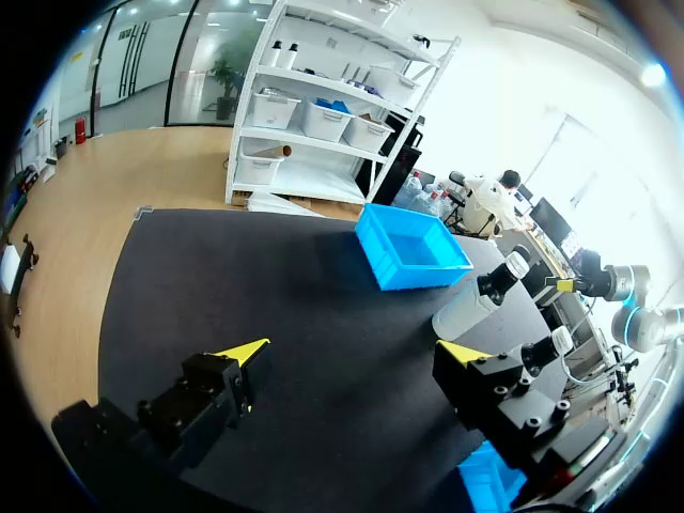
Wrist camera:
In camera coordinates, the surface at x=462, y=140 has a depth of 6.6 ft.
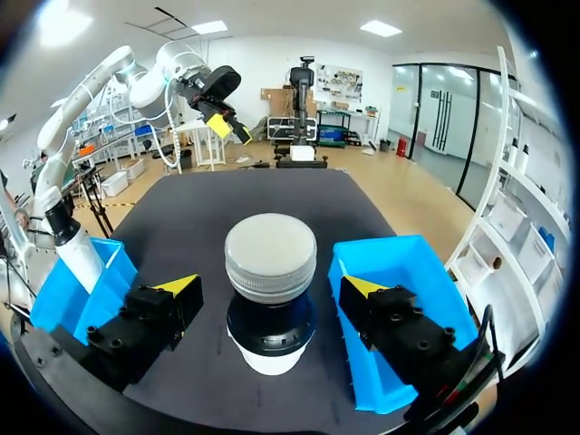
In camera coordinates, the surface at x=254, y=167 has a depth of 8.5 ft.
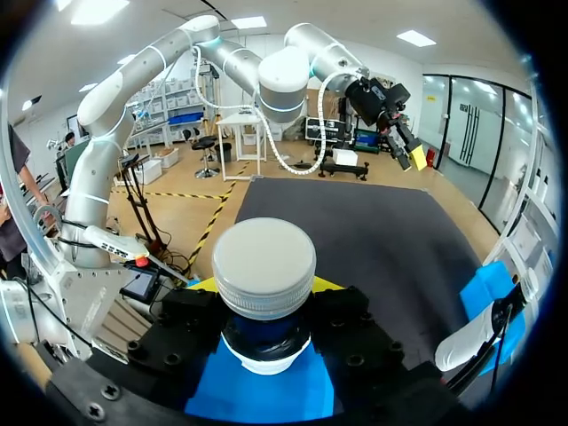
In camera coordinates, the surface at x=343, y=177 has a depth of 7.6 ft.
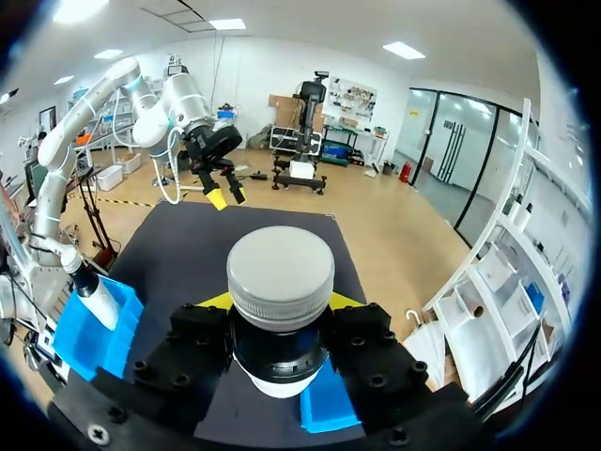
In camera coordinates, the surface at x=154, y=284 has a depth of 1.2 ft.
